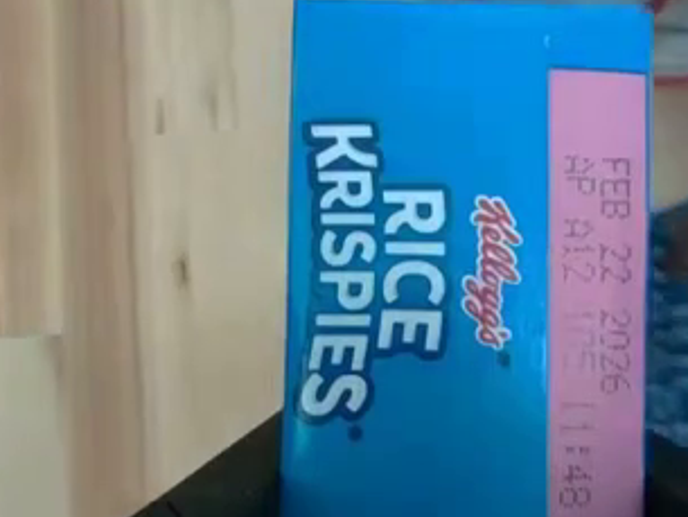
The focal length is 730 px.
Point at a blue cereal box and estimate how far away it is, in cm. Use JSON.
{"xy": [463, 457], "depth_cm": 8.1}
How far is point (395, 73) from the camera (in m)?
0.086
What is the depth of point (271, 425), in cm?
9.5
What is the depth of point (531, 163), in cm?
8.5
